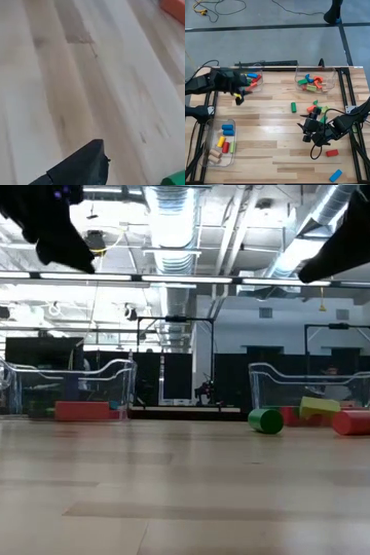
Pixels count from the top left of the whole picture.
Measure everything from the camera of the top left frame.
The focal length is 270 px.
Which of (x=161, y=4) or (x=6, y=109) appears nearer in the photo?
(x=6, y=109)

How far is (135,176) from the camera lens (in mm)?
270

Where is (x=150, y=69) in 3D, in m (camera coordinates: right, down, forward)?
(0.084, -0.033, 0.380)

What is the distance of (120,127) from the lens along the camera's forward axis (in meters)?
0.304

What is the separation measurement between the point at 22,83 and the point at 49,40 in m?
0.080

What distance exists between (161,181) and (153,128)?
0.232 ft

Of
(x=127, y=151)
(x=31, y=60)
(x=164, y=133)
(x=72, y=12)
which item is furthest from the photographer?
(x=72, y=12)

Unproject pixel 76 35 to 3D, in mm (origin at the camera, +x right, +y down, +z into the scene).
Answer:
(-20, -79, 385)

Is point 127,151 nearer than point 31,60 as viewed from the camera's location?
Yes

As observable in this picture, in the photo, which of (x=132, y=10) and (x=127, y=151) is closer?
(x=127, y=151)

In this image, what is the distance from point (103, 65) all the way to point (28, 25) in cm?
11.1

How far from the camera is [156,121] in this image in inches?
12.67

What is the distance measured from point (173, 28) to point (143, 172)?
284 mm

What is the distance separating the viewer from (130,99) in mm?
334

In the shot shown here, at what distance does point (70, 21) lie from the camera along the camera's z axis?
0.400 meters

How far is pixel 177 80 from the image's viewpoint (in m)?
0.380

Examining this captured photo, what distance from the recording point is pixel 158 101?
343mm

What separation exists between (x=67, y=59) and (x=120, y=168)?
15.6 centimetres

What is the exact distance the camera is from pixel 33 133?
27.6 cm

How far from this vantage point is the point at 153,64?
388 mm

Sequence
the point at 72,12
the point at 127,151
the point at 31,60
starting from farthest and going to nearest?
the point at 72,12 → the point at 31,60 → the point at 127,151

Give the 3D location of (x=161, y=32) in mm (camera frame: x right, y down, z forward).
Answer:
(116, -100, 444)

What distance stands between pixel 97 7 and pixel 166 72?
15.5cm
